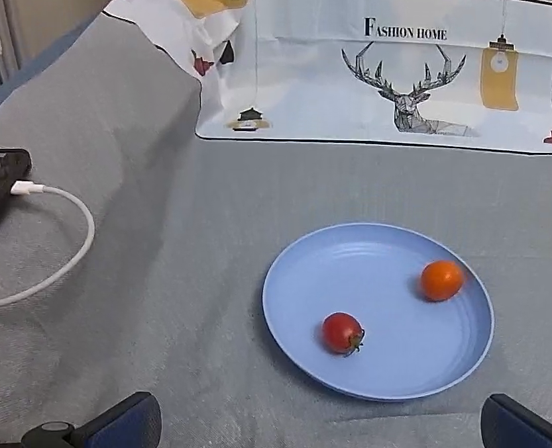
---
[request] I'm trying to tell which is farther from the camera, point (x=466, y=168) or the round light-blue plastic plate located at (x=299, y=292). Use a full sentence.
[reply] Between the round light-blue plastic plate located at (x=299, y=292) and point (x=466, y=168), the one that lies farther from the camera is point (x=466, y=168).
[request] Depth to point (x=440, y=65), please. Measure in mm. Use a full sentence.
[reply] From the viewpoint of this photo, point (x=440, y=65) is 704 mm away.
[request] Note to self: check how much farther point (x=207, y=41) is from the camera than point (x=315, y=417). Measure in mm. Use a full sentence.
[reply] Relative to the camera, point (x=207, y=41) is deeper than point (x=315, y=417) by 309 mm.
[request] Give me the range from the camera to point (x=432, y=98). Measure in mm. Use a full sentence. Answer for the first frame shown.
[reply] From the look of it, point (x=432, y=98) is 712 mm from the camera.
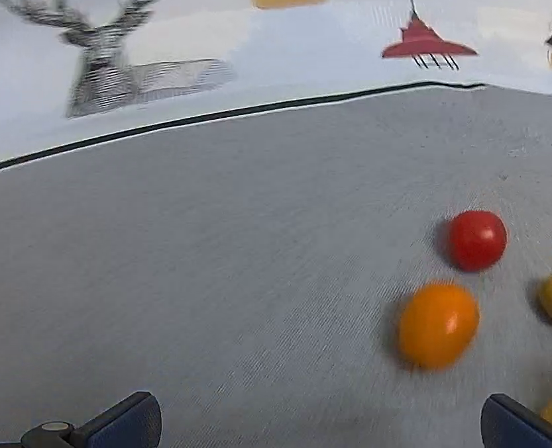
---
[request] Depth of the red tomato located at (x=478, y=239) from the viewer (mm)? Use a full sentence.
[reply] From the viewpoint of this photo, the red tomato located at (x=478, y=239) is 227 mm away.
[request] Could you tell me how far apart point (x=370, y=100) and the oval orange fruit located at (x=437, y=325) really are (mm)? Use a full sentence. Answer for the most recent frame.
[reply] The actual distance between point (x=370, y=100) and the oval orange fruit located at (x=437, y=325) is close to 172 mm.
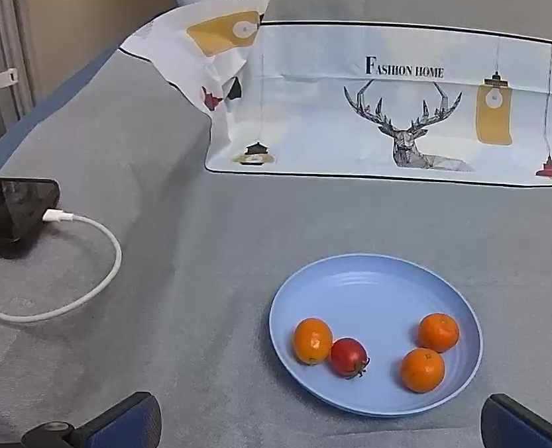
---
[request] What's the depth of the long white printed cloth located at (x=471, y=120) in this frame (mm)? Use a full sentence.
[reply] In camera coordinates, the long white printed cloth located at (x=471, y=120) has a depth of 752 mm.
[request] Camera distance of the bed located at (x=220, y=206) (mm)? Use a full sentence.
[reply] In this image, the depth of the bed located at (x=220, y=206) is roughly 614 mm.
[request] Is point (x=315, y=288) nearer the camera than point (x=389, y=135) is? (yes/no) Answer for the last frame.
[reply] Yes.
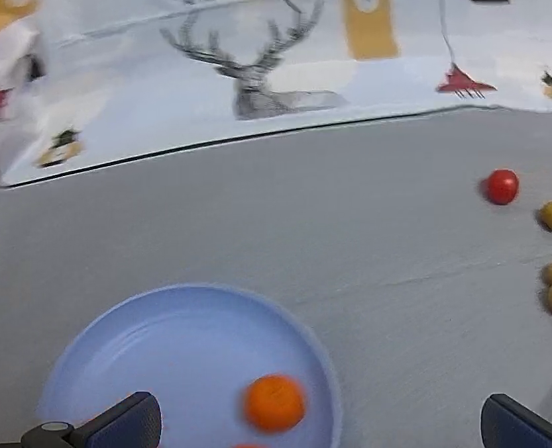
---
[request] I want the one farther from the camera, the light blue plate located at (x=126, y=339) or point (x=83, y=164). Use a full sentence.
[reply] Between point (x=83, y=164) and the light blue plate located at (x=126, y=339), the one that lies farther from the camera is point (x=83, y=164).
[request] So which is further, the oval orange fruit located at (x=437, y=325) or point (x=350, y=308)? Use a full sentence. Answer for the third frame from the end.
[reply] Measured from the camera, the farther of the oval orange fruit located at (x=437, y=325) and point (x=350, y=308) is point (x=350, y=308).
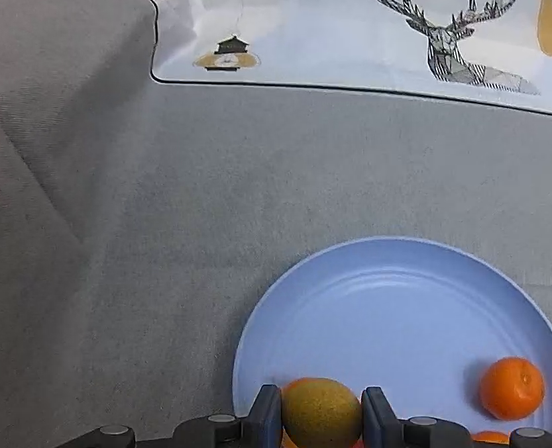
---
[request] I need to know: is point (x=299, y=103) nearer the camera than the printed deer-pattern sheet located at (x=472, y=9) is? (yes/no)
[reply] Yes.
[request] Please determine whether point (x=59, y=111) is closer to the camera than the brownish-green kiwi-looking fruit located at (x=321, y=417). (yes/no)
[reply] No.
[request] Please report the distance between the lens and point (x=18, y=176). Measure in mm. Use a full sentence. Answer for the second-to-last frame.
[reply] Seen from the camera, point (x=18, y=176) lies at a depth of 497 mm.
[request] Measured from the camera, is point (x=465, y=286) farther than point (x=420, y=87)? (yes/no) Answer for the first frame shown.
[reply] No.
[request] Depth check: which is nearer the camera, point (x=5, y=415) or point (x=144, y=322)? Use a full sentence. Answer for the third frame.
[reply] Between point (x=5, y=415) and point (x=144, y=322), the one more in the foreground is point (x=5, y=415).
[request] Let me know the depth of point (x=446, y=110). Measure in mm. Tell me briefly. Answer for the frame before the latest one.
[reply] In camera coordinates, point (x=446, y=110) has a depth of 510 mm.
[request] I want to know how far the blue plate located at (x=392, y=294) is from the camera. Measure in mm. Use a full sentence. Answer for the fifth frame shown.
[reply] From the lens, the blue plate located at (x=392, y=294) is about 292 mm away.
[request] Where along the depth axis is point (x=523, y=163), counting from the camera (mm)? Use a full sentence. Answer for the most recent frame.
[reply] Seen from the camera, point (x=523, y=163) lies at a depth of 389 mm.
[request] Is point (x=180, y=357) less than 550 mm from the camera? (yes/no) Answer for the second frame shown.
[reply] Yes.
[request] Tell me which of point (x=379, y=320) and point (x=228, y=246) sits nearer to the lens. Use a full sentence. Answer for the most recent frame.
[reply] Between point (x=379, y=320) and point (x=228, y=246), the one that comes first in depth is point (x=379, y=320).
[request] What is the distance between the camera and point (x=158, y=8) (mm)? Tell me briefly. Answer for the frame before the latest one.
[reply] The camera sees point (x=158, y=8) at a depth of 542 mm.
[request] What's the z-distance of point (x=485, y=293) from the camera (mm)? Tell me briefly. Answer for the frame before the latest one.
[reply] Point (x=485, y=293) lies at roughly 350 mm from the camera.
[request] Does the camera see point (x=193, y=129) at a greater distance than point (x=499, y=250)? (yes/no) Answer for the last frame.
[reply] Yes.
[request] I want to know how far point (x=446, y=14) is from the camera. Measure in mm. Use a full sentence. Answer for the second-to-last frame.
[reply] Relative to the camera, point (x=446, y=14) sits at a depth of 559 mm.
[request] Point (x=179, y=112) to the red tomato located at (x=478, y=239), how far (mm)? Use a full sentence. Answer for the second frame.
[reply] The red tomato located at (x=478, y=239) lies at a distance from point (x=179, y=112) of about 202 mm.
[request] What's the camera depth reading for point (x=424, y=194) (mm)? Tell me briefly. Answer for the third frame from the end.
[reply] The photo places point (x=424, y=194) at a depth of 645 mm.
